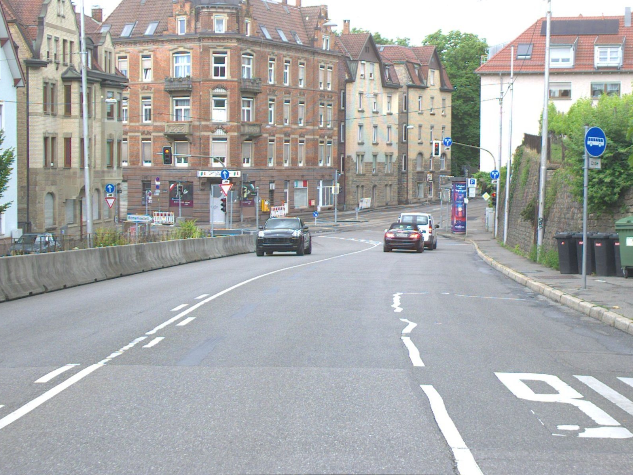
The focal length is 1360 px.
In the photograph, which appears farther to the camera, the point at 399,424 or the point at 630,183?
the point at 630,183

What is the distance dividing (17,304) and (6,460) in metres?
16.5

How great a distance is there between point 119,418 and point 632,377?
556 cm

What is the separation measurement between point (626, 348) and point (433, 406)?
6.29m

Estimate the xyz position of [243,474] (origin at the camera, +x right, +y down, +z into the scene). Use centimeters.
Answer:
(-42, 136, 784)

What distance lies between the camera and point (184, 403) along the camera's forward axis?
10789mm

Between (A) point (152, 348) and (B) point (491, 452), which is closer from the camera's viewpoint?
(B) point (491, 452)

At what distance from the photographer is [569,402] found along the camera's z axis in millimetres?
11093

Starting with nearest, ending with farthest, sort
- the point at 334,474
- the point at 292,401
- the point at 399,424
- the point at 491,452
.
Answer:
1. the point at 334,474
2. the point at 491,452
3. the point at 399,424
4. the point at 292,401

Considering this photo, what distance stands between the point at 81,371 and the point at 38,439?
393cm

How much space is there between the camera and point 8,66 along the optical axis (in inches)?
2933

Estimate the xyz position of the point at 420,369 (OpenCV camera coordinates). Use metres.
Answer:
(1.02, 1.28, 13.26)

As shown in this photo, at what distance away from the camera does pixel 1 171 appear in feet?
123

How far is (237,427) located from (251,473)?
172cm

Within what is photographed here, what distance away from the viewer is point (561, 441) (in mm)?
9173

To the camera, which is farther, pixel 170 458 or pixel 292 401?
pixel 292 401

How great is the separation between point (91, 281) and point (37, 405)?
68.5ft

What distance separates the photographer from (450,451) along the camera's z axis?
28.7 feet

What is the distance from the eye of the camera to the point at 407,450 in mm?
8735

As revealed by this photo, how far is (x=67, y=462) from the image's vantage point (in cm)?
815

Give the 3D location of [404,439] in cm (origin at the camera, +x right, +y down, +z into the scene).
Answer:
(59, 135, 909)

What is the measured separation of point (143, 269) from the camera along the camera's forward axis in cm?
3762

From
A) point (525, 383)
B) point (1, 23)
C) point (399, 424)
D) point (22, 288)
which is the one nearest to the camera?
point (399, 424)
